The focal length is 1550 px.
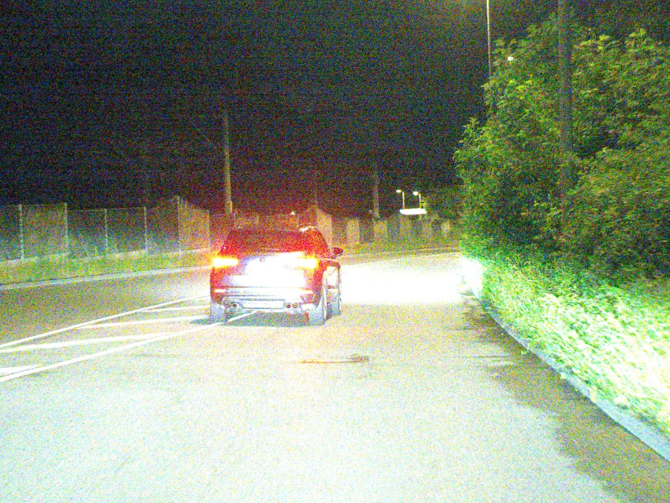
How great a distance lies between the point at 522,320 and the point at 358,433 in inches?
410

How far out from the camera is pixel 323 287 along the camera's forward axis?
22989 millimetres

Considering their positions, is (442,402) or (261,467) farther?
(442,402)

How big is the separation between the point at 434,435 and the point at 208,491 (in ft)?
9.96

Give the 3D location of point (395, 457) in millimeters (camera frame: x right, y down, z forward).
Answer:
(419, 1409, 10682)

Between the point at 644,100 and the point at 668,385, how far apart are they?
979 cm

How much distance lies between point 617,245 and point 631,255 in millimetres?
1089

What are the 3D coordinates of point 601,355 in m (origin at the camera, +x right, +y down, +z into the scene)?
(2.17, 0.84, 12.67)

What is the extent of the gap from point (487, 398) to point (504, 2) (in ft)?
141

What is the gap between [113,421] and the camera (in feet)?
40.5

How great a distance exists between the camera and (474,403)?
45.8 ft

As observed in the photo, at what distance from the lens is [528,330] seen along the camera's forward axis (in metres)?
20.9

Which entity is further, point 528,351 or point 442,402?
point 528,351

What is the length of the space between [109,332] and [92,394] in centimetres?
861

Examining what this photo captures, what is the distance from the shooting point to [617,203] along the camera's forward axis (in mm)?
17225

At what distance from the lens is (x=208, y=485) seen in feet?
30.6

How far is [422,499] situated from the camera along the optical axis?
9.04 metres

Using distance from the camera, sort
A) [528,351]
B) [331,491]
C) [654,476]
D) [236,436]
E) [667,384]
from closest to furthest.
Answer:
1. [331,491]
2. [654,476]
3. [667,384]
4. [236,436]
5. [528,351]

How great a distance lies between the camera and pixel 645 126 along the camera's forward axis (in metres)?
20.1

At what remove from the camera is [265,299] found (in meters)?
22.9

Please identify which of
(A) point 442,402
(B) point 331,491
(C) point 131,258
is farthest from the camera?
(C) point 131,258

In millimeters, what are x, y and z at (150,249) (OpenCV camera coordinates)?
(-6476, -59, 54044)

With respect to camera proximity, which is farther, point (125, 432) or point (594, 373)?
point (594, 373)
